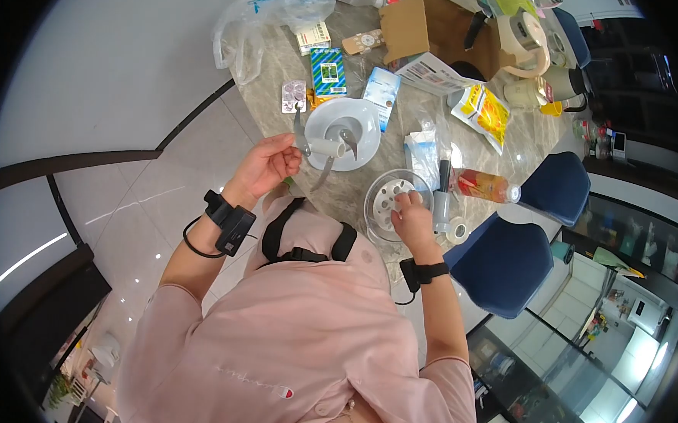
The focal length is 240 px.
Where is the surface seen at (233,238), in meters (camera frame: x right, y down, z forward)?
(-0.143, 0.036, 0.297)

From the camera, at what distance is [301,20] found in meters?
0.37

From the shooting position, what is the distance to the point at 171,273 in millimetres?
284

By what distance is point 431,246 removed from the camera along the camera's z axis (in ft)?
1.38

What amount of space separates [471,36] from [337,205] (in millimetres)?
489

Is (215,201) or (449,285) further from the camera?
(449,285)

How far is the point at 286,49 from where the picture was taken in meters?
0.44

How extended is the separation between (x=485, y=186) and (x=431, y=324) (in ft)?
1.13

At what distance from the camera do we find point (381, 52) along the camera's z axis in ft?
1.57

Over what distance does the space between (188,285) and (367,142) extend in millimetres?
433

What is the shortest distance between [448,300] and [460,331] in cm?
6.5

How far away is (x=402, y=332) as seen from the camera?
0.26 m

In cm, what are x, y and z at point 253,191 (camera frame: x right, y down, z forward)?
(-12.8, -3.0, 33.5)

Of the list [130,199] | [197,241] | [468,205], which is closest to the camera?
[197,241]

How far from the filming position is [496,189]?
460 millimetres

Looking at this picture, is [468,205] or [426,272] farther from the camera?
[468,205]

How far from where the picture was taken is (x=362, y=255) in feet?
1.33

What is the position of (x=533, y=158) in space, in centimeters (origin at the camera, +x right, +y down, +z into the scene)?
(73.6, -21.1, 65.3)

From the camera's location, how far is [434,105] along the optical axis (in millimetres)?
533

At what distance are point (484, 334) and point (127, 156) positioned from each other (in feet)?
10.32

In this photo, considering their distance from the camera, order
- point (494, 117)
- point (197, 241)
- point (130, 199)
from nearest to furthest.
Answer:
1. point (197, 241)
2. point (494, 117)
3. point (130, 199)

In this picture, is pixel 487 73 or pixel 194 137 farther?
pixel 194 137

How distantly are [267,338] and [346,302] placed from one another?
0.349ft
